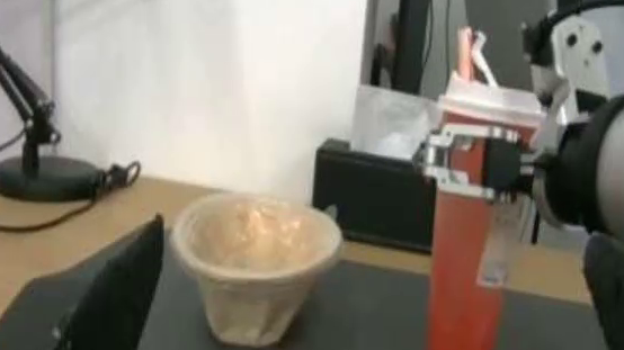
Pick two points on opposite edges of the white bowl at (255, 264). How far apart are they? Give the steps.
Actual size ≈ 13.3 cm
Edge pixels: (182, 212), (304, 299)
Size in pixels = sqrt((304 - 182)^2 + (299 - 212)^2) = 150 px
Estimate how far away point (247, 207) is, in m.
0.581
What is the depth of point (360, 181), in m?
0.767
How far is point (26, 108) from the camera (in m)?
0.773
